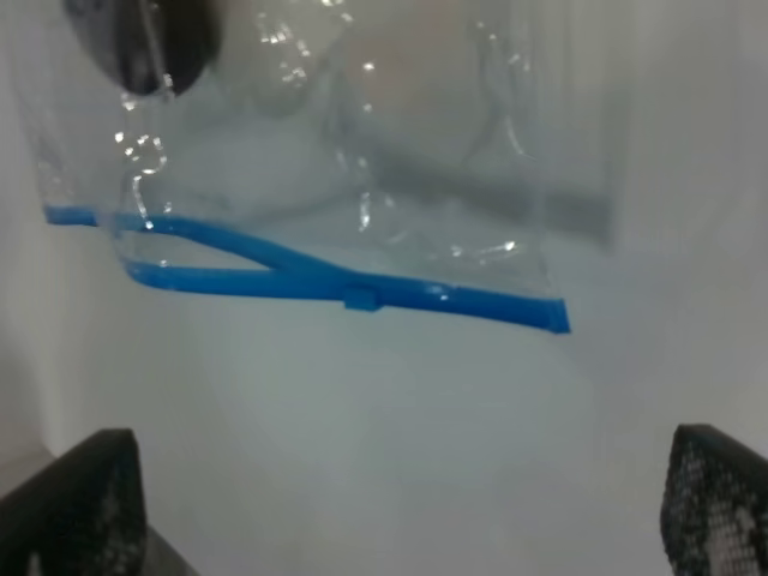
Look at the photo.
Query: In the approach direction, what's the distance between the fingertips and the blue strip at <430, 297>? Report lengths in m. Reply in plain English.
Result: Approximately 0.113 metres.
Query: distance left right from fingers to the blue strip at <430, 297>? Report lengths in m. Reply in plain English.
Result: 0.015 metres right, more or less.
